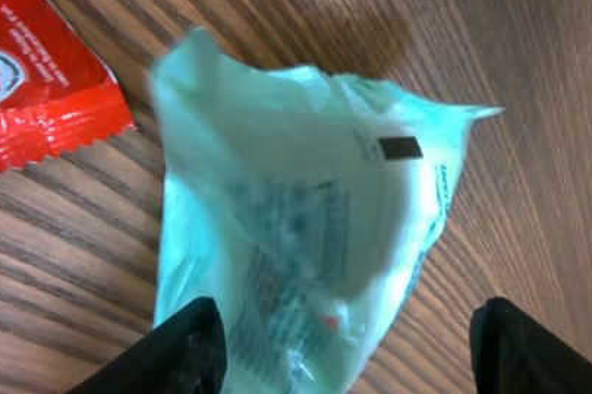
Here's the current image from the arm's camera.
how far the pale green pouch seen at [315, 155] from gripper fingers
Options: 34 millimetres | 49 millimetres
34 millimetres

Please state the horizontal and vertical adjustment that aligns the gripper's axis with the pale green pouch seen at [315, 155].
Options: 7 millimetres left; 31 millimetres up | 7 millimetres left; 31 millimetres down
7 millimetres left; 31 millimetres up

